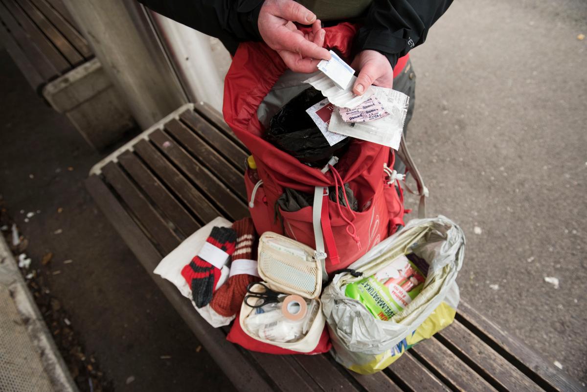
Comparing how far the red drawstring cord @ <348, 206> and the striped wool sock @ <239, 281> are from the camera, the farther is the striped wool sock.
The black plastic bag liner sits twenty-five inches from the camera.
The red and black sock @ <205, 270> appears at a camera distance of thirty-three inches.
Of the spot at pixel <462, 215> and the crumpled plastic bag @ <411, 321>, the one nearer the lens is the crumpled plastic bag @ <411, 321>.
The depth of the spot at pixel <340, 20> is twenty-seven inches.
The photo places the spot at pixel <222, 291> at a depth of thirty-two inches.
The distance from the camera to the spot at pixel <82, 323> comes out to forty-six inches.
